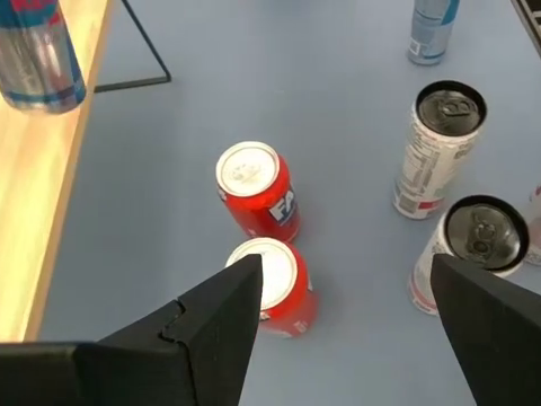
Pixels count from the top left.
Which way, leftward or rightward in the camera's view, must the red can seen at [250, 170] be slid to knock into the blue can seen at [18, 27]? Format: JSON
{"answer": "leftward"}
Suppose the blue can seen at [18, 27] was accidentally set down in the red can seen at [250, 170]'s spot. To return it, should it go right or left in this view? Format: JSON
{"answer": "left"}
